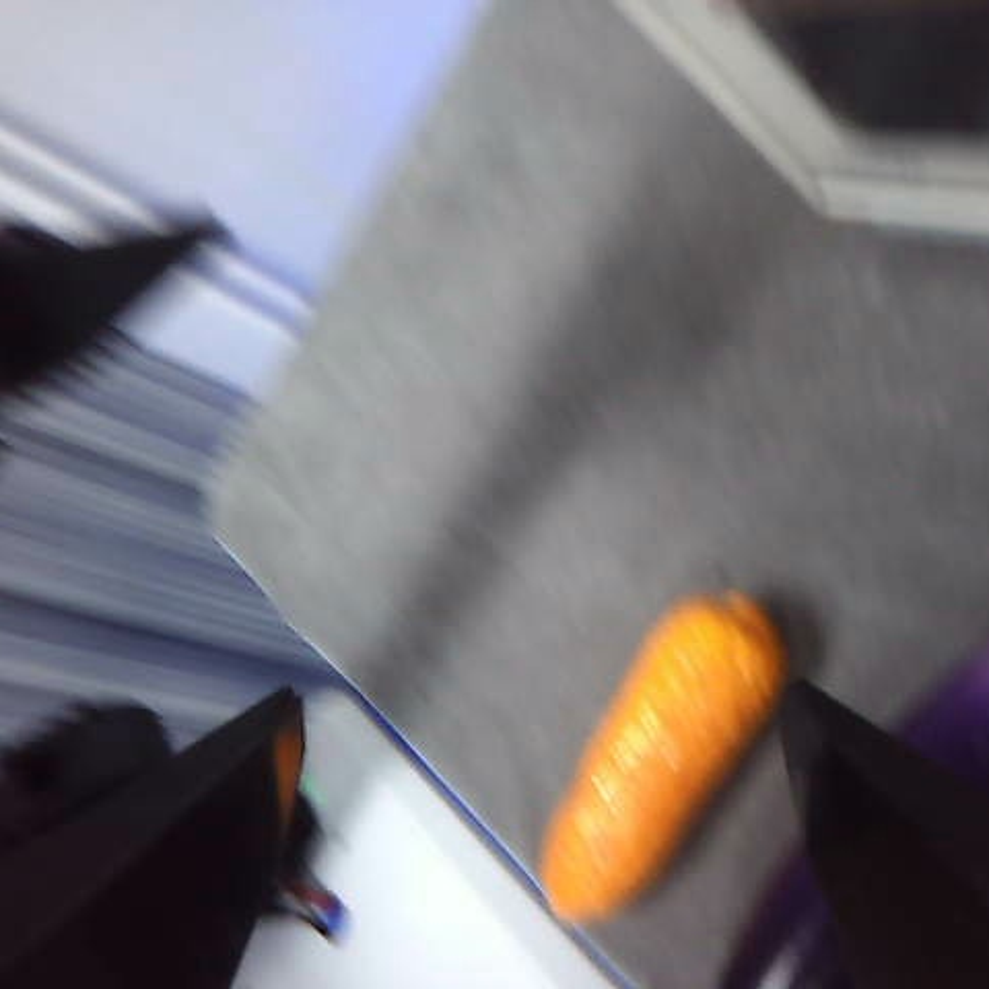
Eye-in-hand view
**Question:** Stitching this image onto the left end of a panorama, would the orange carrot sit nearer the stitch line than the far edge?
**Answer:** yes

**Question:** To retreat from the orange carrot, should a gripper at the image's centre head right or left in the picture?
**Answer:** left

